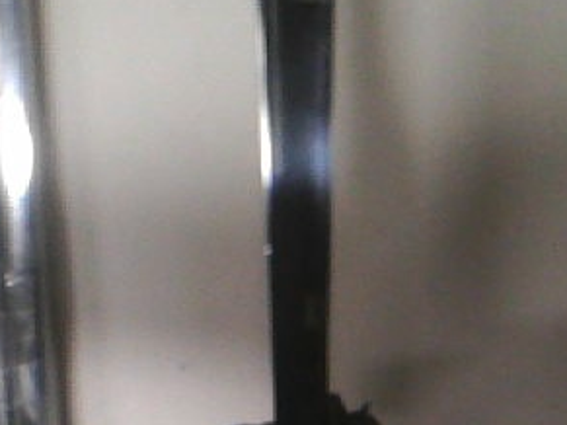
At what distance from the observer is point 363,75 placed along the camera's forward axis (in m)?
0.119

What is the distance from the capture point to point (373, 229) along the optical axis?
125mm

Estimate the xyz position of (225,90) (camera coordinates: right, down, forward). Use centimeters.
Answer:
(-0.7, -1.6, 12.3)

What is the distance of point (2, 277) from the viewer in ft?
0.444

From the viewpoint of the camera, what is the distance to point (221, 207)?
0.419 feet

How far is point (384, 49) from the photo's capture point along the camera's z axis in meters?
0.118

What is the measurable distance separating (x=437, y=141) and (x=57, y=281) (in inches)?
2.23

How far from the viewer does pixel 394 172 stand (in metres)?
0.122

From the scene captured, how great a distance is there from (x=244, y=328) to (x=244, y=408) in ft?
0.041

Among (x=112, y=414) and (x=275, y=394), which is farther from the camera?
(x=112, y=414)

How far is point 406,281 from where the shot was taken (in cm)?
12.7

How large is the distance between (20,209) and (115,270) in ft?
0.050

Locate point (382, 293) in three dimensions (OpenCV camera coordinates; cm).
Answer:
(1.3, 1.1, 12.8)

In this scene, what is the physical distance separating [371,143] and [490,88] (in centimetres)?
1.6

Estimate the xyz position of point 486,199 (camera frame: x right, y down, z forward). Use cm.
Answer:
(2.6, -0.2, 12.2)

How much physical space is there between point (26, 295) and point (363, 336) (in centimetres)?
4.8

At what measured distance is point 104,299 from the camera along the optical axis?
0.135m

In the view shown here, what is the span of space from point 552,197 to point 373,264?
0.024m

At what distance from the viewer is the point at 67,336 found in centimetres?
13.8

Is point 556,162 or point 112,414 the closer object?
point 556,162
